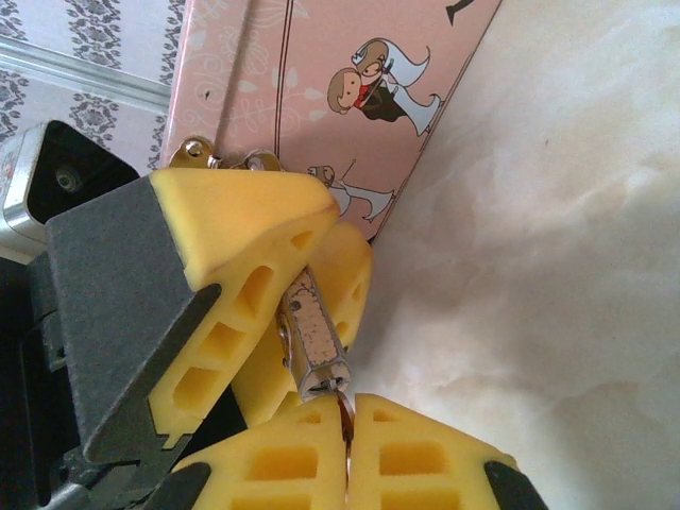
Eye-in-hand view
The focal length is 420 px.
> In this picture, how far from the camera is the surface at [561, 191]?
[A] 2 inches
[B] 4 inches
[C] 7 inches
[B] 4 inches
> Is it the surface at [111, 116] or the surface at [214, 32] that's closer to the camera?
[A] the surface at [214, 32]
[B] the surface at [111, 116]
[A] the surface at [214, 32]
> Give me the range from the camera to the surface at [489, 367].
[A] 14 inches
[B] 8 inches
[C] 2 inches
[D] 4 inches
[D] 4 inches
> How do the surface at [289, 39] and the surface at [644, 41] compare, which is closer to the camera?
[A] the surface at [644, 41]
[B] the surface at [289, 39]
[A] the surface at [644, 41]
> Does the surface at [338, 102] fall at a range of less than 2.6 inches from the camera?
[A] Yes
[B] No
[B] No
